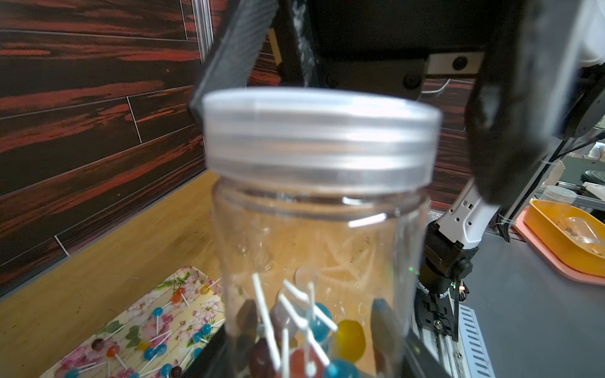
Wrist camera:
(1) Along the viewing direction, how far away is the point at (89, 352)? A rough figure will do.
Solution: 13 inches
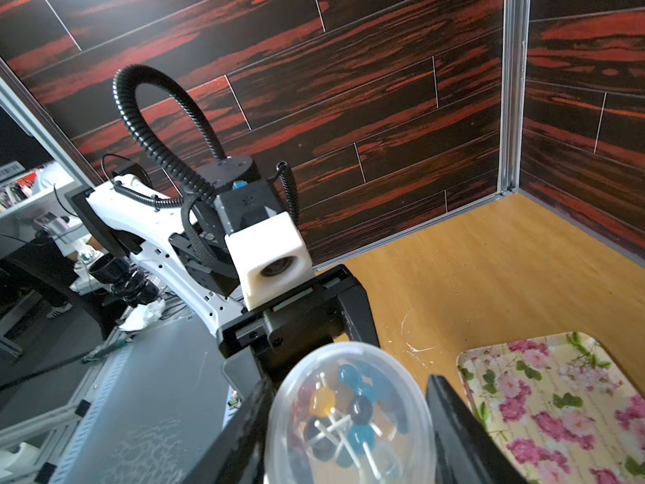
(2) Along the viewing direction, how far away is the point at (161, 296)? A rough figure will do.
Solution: 38 inches
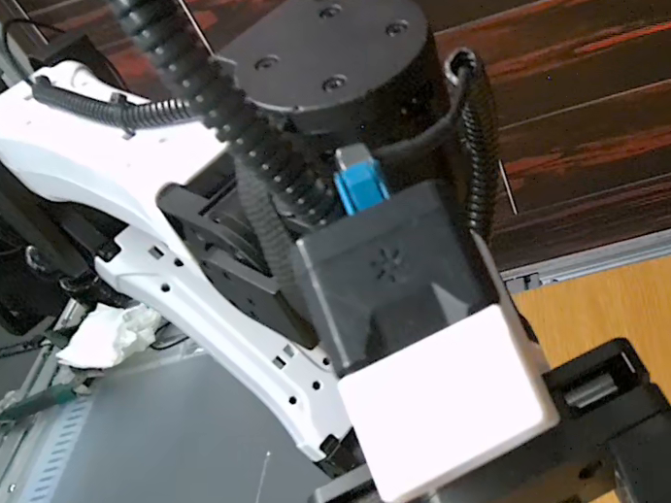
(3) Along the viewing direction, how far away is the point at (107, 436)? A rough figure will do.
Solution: 34 inches
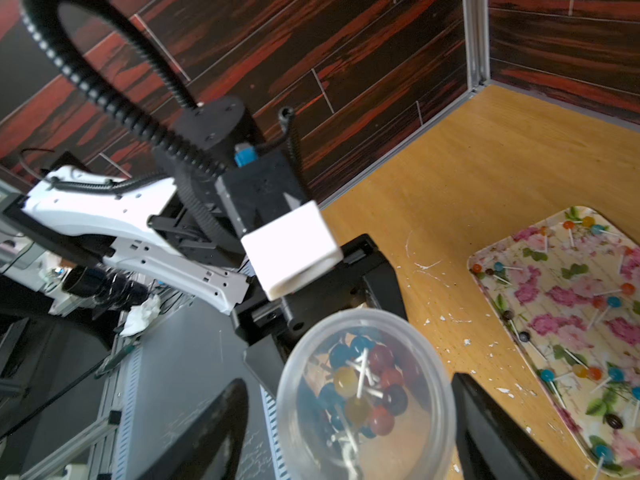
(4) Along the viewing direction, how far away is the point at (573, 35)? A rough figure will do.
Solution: 19 inches
